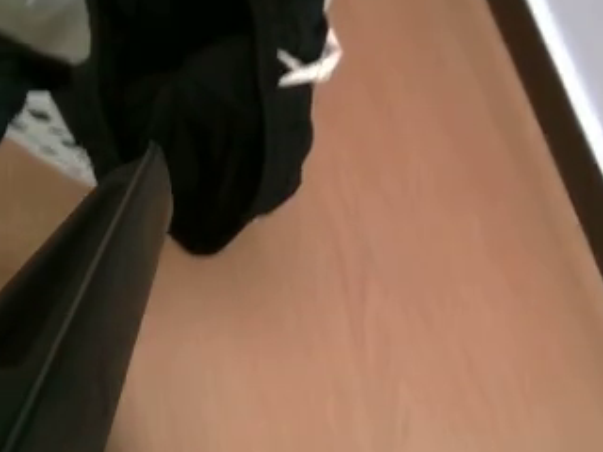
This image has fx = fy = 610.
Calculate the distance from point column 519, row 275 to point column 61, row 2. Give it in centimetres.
They're about 67.9 cm apart.

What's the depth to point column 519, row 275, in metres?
0.757 m, roughly.

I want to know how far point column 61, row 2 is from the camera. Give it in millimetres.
The camera is 795 mm from point column 61, row 2.

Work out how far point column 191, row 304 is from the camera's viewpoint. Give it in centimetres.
The camera is 73.5 cm from point column 191, row 304.

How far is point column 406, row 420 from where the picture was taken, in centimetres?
70.3 cm, roughly.

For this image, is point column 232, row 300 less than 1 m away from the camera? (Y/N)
Y

